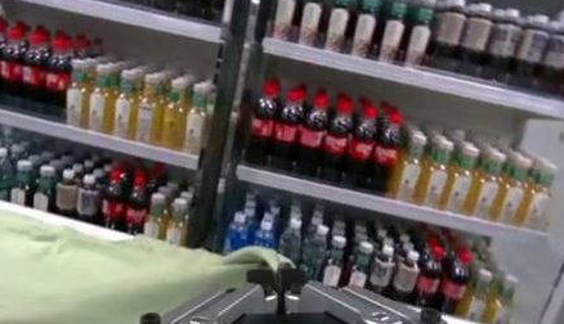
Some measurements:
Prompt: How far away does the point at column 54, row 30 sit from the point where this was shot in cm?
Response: 149 cm

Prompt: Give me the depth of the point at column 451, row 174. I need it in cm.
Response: 119 cm

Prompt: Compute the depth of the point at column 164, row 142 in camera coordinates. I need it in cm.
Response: 124 cm

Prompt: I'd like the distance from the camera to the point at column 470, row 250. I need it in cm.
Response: 138 cm

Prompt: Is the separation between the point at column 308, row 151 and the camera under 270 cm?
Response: yes

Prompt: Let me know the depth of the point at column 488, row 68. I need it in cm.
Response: 118 cm

